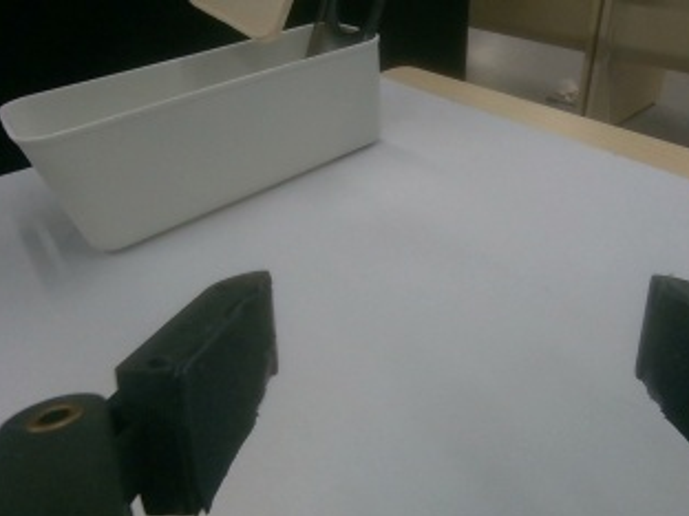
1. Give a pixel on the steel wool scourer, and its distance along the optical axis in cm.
not in this picture
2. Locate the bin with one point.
<197, 122>
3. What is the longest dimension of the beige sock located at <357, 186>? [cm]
not in view
